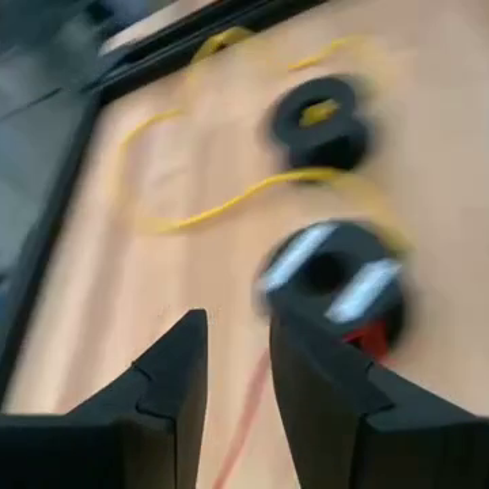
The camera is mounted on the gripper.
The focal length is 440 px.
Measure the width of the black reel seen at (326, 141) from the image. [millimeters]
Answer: Close to 61 mm.
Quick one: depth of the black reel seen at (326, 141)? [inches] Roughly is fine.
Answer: 10 in, roughly.
